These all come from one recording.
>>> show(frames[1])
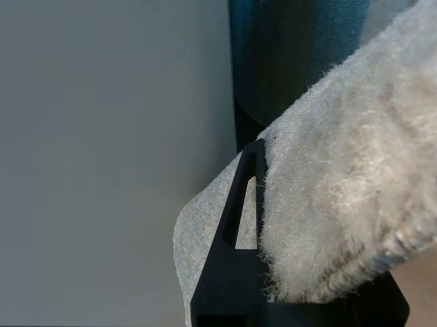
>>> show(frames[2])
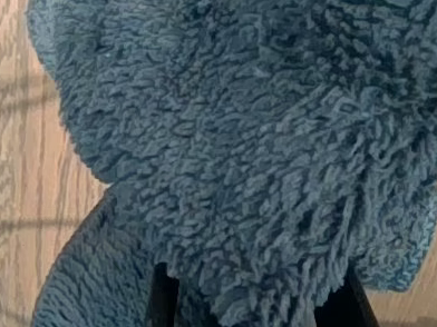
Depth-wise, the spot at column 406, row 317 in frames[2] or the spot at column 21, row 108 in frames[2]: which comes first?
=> spot at column 21, row 108 in frames[2]
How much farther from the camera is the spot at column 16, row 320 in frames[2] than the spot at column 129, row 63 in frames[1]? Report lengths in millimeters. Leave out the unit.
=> 375
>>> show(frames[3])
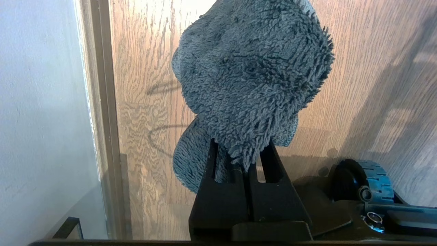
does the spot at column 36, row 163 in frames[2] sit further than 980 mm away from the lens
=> No.
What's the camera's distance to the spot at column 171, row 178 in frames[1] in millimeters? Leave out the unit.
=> 242
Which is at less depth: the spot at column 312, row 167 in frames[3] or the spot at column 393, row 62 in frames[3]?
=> spot at column 393, row 62 in frames[3]
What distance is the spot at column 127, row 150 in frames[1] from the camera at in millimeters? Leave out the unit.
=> 211
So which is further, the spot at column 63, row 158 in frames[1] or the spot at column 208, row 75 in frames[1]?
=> spot at column 208, row 75 in frames[1]
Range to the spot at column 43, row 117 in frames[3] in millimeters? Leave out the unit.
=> 321
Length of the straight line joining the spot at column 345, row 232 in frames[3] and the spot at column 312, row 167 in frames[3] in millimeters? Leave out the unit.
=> 237
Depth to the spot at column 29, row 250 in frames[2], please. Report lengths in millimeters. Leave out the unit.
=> 538
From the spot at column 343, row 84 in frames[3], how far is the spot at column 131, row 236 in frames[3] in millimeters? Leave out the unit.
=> 766
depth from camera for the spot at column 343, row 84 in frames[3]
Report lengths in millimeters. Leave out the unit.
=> 485
